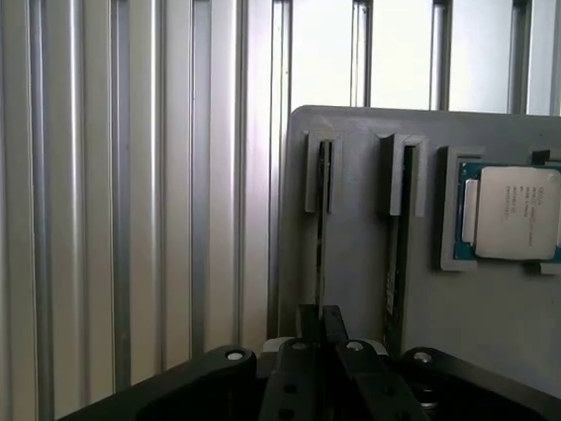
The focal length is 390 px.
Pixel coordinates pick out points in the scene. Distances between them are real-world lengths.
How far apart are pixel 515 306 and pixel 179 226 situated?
0.562 feet

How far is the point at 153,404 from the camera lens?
3.20 inches

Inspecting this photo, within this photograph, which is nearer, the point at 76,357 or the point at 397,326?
the point at 397,326

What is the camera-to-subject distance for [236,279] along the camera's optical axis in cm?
19.9

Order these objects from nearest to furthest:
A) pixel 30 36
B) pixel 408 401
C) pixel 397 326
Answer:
pixel 408 401 → pixel 397 326 → pixel 30 36

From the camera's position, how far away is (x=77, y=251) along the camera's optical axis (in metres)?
0.198

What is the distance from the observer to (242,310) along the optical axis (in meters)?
0.199

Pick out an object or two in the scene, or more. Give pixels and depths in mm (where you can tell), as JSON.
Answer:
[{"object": "ram", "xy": [322, 223]}, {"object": "processor chip", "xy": [512, 210], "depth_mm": 172}, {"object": "grey holder block", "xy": [355, 291], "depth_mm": 189}]

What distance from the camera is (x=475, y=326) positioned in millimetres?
189

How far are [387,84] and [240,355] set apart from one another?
14.8 centimetres

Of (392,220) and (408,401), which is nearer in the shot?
(408,401)

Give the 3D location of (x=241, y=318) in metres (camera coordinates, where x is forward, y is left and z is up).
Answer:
(0.199, 0.020, -0.055)

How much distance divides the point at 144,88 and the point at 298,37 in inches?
3.16

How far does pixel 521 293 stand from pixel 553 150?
7.0 cm

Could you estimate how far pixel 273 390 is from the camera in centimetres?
8.4

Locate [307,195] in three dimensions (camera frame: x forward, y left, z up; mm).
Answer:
(172, -12, 7)

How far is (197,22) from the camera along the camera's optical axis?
19.5 cm

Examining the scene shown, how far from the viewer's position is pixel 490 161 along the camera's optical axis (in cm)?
18.4
